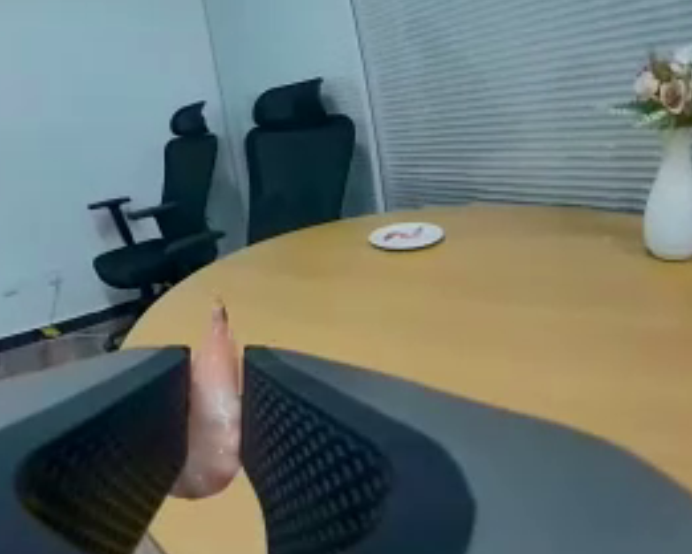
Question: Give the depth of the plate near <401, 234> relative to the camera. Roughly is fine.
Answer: approx. 3 ft

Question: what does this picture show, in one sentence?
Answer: A gripper holds a pinkish object over a wooden table in an office-like room with black chairs and window blinds.

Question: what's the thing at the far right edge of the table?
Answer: White vase with flowers

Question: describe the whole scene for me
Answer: A dark gripper is holding a pinkish, tapered object above a rounded wooden table. On the table there's a white plate with something reddish on it and a white vase of flowers. Behind it are two black office chairs, a pale wall and horizontal blinds.

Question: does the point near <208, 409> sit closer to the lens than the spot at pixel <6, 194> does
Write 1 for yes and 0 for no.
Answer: 1

